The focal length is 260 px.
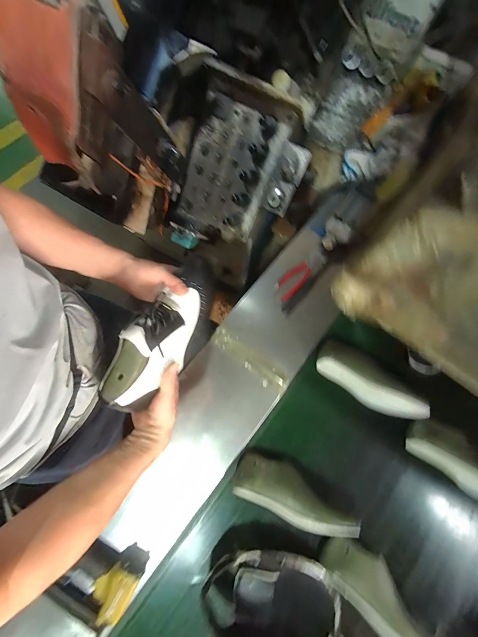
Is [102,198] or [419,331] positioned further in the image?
[102,198]

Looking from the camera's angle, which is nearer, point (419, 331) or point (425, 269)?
point (425, 269)

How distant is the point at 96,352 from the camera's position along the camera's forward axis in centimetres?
41.8

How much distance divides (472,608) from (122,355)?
99.5 cm

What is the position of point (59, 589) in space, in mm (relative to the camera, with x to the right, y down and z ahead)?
(-352, 531, 512)

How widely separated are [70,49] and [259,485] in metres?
0.815

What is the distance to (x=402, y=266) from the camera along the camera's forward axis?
21.7cm

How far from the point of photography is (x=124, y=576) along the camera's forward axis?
1.644ft

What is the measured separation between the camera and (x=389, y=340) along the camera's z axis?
2.332ft

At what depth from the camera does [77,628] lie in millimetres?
514

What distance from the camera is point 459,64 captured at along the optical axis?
33.78 inches

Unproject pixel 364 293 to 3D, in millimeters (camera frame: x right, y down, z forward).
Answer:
(130, -26, 272)

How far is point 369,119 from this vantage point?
0.773m

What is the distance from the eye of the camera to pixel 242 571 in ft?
1.824

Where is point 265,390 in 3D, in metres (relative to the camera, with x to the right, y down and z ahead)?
(0.065, 0.178, 0.647)

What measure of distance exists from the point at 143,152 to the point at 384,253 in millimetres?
607

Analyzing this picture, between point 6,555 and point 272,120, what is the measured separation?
35.76 inches

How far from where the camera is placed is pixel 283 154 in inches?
27.31

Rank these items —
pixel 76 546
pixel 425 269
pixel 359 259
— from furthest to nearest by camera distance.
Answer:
pixel 76 546, pixel 359 259, pixel 425 269

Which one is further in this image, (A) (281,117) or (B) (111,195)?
(B) (111,195)

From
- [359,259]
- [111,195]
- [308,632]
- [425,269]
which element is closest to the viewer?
[425,269]

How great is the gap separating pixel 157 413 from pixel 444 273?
15.57 inches

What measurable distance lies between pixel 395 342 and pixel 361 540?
467 millimetres
